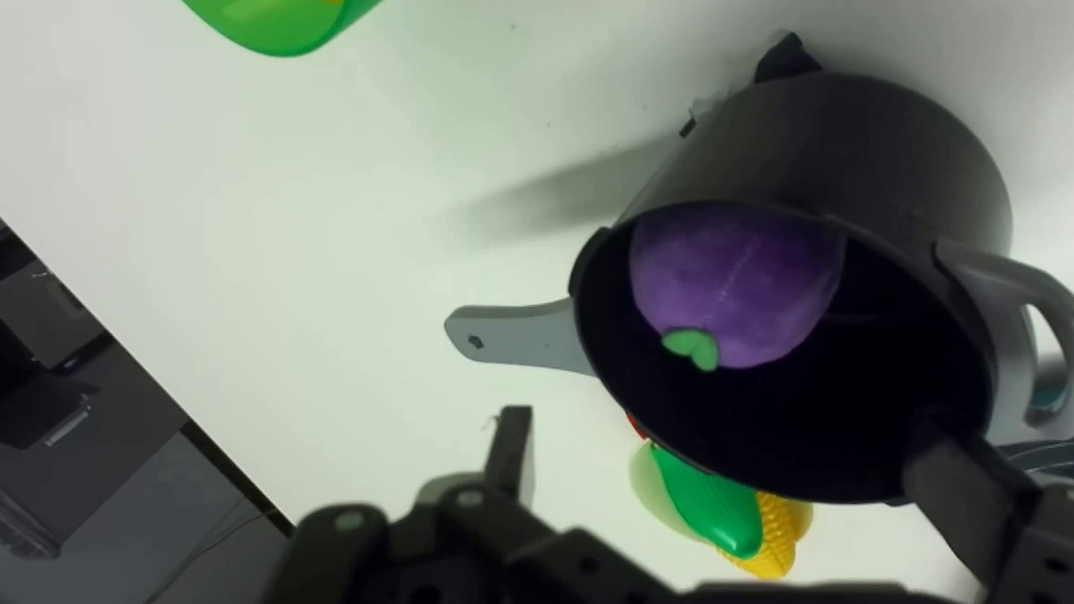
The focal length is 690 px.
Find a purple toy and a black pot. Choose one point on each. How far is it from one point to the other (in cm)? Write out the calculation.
Purple toy: at (737, 267), depth ≈ 18.2 cm
Black pot: at (829, 149), depth ≈ 16.8 cm
Gap across the image ≈ 3.3 cm
Depth gap = 18.2 - 16.8 = 1.4 cm
Straight-line distance = sqrt(gap across the image^2 + depth gap^2) = sqrt(3.3^2 + 1.4^2) = 3.6 cm
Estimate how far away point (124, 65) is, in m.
0.35
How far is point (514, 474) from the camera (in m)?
0.13
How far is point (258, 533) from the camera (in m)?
2.56
